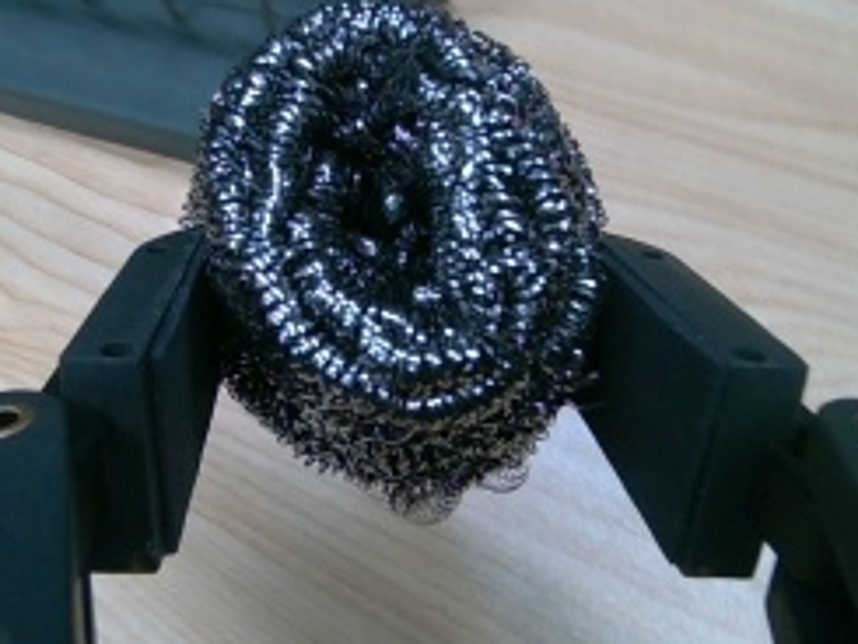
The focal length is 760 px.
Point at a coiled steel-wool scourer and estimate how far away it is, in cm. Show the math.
Pixel: (393, 208)
Opposite edges: (205, 141), (581, 352)
Apparent size = sqrt((581 - 205)**2 + (352 - 141)**2) = 431 px
Real size ~ 4.8 cm
Depth = focal length * real size / apparent size = 760 * 4.8 / 431 = 8.5 cm
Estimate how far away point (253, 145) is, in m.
0.086
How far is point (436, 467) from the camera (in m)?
0.080
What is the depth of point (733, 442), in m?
0.073
